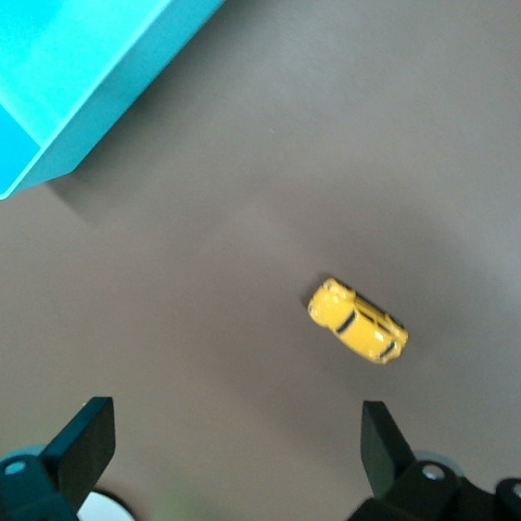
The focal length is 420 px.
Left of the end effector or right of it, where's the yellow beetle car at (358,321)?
right
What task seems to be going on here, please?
The gripper seems to be about to pick up a toy car, perhaps to put it in the bin.
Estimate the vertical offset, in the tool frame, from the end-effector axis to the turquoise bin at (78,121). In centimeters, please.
up: 16.4
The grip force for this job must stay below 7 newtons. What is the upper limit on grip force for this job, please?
7 newtons
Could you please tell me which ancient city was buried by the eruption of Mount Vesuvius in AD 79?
Pompeii was buried by that eruption, as was nearby Herculaneum.
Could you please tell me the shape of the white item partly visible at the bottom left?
Rounded, with a curved edge
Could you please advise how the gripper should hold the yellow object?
Grip it gently across its narrower sides, so that it doesn't slip or get scratched.
